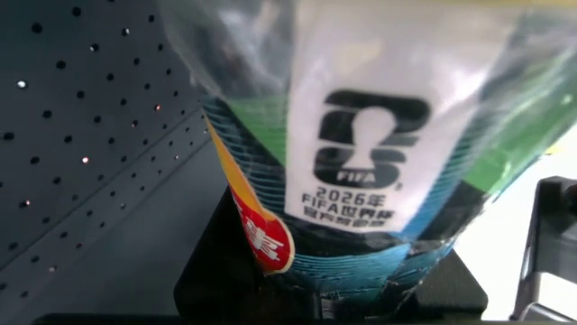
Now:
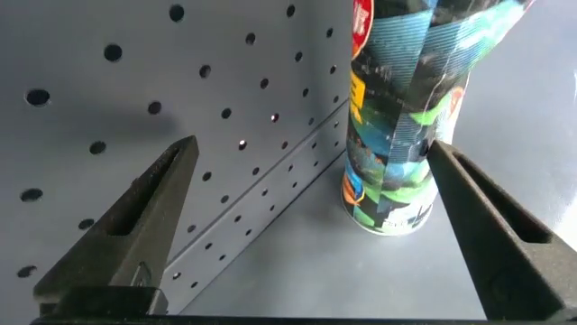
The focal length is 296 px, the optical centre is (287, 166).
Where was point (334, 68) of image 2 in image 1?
[177, 92]
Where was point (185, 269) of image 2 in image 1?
[70, 231]
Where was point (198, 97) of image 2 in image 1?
[77, 109]
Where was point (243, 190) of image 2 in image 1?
[115, 173]
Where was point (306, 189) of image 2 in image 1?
[169, 175]
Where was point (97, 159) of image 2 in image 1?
[8, 144]
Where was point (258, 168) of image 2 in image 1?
[125, 157]
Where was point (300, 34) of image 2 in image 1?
[146, 73]
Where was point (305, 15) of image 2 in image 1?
[148, 62]
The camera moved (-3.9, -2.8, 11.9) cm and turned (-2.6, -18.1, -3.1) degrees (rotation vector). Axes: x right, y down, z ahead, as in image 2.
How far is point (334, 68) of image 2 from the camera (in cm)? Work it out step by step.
Same point in image 1: (177, 92)
Lens distortion: small
Without the rotation = (177, 92) rotated by (2.6, 18.1, 3.1) degrees = (279, 79)
Parallax in x = 279 - 334 = -55 px
Pixels from centre = 279 - 287 = -8 px
Depth = (focal length * move right - pixels from centre * move ahead) / parallax = (296 * (-3.9) - (-8) * 11.9) / (-55) = (-1154.4 - (-95.2)) / (-55) = -1059.2 / (-55) = 19.3 cm
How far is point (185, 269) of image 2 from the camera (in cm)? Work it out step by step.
Same point in image 1: (70, 231)
Lens distortion: small
Without the rotation = (70, 231) rotated by (2.6, 18.1, 3.1) degrees = (189, 201)
Parallax in y = 201 - 269 = -68 px
Pixels from centre = 201 - 166 = 35 px
Depth = (focal length * move down - pixels from centre * move ahead) / parallax = (296 * (-2.8) - 35 * 11.9) / (-68) = (-828.8 - 416.5) / (-68) = -1245.3 / (-68) = 18.3 cm
